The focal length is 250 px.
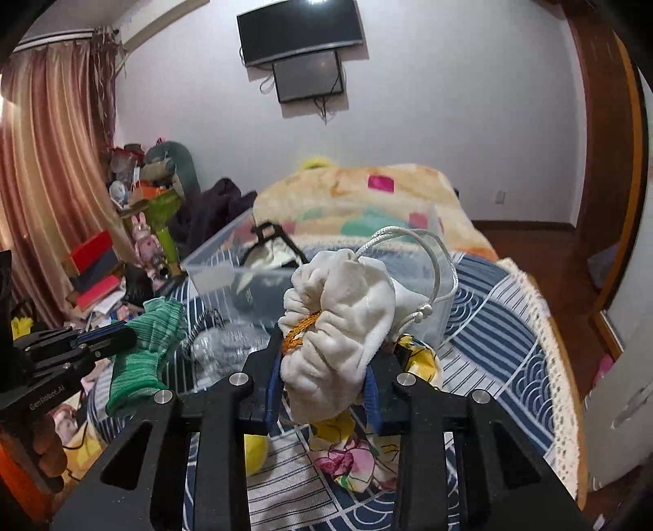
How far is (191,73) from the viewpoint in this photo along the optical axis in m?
1.197

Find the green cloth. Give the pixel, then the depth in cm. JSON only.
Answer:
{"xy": [143, 351], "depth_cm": 16.4}

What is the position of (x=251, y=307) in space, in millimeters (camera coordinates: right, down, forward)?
(-66, 34, 239)

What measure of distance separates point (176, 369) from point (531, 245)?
6.502 ft

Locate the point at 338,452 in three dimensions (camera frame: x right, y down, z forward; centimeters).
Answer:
(0.9, 8.6, 9.7)

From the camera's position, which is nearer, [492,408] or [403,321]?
[492,408]

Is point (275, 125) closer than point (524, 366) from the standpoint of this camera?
No

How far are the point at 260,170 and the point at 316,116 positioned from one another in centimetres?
53.0

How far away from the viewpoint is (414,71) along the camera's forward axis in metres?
1.061

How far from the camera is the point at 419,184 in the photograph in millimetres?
738

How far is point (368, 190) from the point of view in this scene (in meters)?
0.721

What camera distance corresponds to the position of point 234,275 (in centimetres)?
21.6

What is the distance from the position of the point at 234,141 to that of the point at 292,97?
0.511 metres

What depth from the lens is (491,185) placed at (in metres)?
1.369

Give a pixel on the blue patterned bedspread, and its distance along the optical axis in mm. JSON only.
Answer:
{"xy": [510, 327], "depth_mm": 183}

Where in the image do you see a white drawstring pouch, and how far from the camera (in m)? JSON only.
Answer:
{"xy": [343, 319], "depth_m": 0.099}

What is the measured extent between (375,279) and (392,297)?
10 mm

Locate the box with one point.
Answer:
[229, 262]

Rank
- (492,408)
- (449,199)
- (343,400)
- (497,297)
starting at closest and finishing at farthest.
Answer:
(492,408) → (343,400) → (497,297) → (449,199)

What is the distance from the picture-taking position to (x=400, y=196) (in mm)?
699

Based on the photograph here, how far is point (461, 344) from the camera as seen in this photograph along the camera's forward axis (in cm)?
19.3
